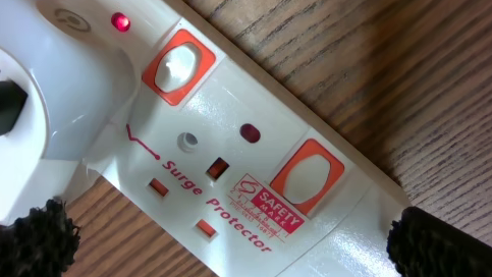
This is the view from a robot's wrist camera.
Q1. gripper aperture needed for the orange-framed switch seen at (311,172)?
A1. approximately 2.0 cm

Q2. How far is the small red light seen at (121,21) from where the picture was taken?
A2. approximately 10.6 cm

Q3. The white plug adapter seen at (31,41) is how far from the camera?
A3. approximately 7.7 cm

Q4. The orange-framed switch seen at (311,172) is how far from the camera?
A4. approximately 10.5 cm

